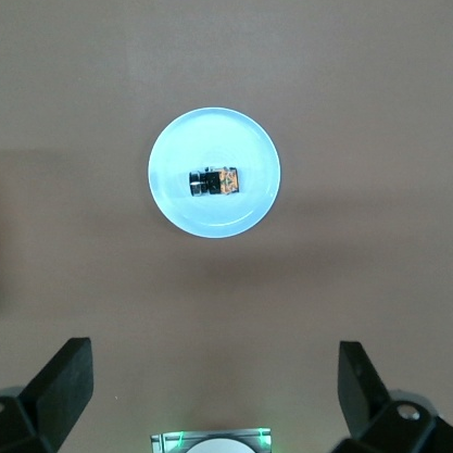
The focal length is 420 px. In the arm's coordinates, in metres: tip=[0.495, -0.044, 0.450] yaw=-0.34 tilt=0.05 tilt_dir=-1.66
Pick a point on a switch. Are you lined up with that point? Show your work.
Switch: at (216, 184)
Spot straight below the gripper: (232, 190)
Error right in the picture ≈ -0.021 m
Error up in the picture ≈ 0.009 m
Picture right, in the arm's axes = (cos(yaw), sin(yaw)) = (cos(-0.34), sin(-0.34)) = (0.943, -0.333)
Picture up, in the arm's axes = (-sin(yaw), cos(yaw)) = (0.333, 0.943)
Move = error right · picture right + error up · picture up = -0.021 · (0.943, -0.333) + 0.009 · (0.333, 0.943) = (-0.017, 0.015) m
Target = tip + move = (0.495, -0.044) + (-0.017, 0.015) = (0.478, -0.029) m
Distance to move = √((-0.017)² + 0.015²) = 0.023 m
Lined up (within 0.02 m)? 0.023 ≥ 0.02, so no
